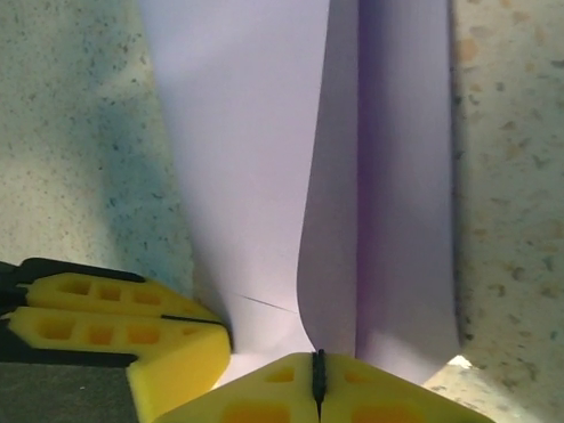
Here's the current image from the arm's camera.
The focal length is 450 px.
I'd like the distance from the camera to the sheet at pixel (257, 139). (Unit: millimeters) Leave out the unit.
124
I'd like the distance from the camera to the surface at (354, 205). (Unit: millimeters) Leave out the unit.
102
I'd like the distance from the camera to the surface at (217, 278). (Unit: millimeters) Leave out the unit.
153
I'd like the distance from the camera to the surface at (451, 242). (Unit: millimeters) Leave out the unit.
89
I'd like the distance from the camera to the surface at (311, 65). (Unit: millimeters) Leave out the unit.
106
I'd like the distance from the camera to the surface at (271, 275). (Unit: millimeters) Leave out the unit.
131
